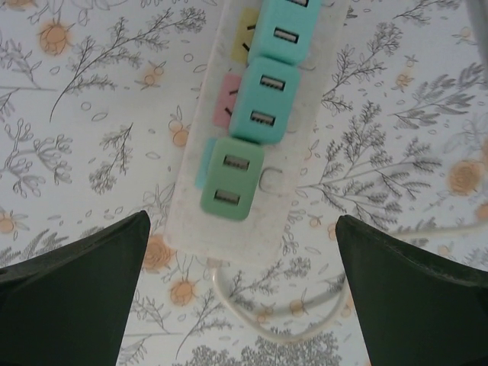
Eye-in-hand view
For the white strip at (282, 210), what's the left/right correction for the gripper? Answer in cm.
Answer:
From here, 3cm right.
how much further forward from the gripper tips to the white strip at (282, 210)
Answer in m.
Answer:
It's 0.03m.
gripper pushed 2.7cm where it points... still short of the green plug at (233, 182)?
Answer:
no
